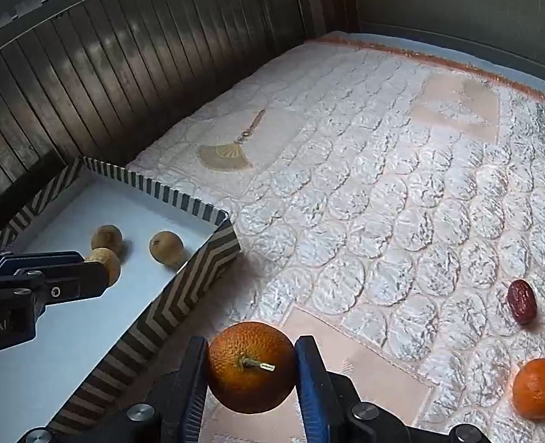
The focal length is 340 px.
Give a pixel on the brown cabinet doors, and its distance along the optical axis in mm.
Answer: No brown cabinet doors in view
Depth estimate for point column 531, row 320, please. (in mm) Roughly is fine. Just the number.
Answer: 159
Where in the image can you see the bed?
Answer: column 381, row 208
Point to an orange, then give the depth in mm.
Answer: column 250, row 365, 100 mm
